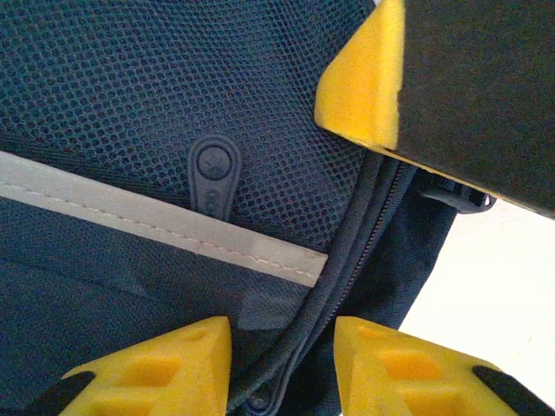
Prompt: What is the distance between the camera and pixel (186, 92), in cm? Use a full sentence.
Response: Pixel (186, 92) appears at a camera distance of 9.0cm.

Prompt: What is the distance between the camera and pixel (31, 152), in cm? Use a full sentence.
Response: Pixel (31, 152) appears at a camera distance of 8.2cm.

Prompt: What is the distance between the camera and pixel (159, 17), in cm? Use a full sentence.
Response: Pixel (159, 17) appears at a camera distance of 9.0cm.

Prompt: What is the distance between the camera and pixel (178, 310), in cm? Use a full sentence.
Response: Pixel (178, 310) appears at a camera distance of 9.6cm.

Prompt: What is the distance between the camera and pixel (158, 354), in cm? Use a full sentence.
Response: Pixel (158, 354) appears at a camera distance of 7.1cm.

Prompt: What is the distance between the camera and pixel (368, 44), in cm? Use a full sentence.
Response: Pixel (368, 44) appears at a camera distance of 7.4cm.

